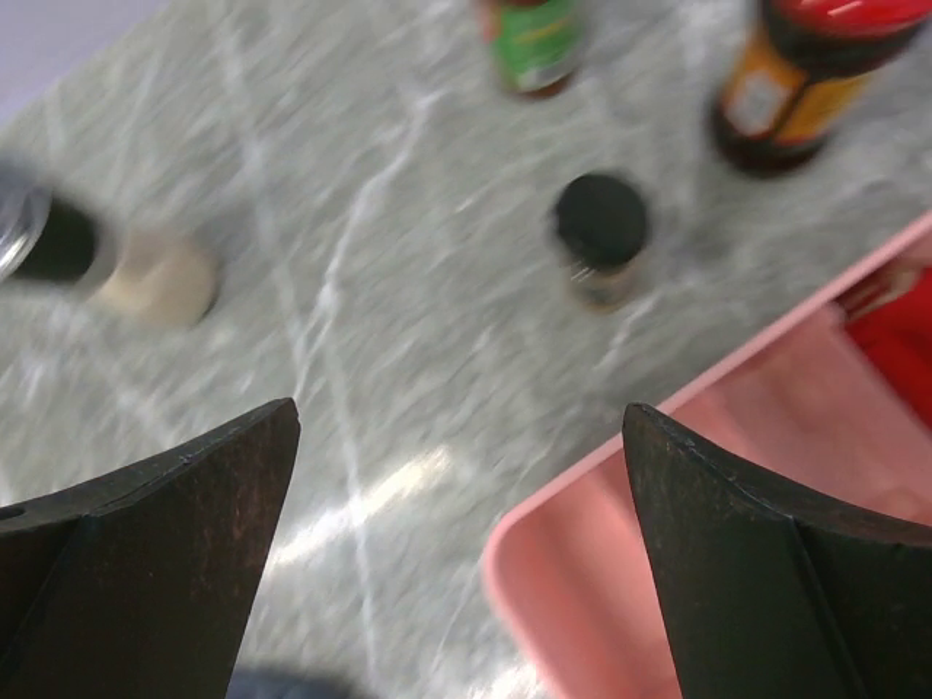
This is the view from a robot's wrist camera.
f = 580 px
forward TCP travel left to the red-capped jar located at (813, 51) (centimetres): 14.5
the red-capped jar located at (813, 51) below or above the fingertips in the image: above
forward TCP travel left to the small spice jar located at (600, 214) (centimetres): 10.6
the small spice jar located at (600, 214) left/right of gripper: right
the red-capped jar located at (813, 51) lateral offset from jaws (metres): 0.133 right
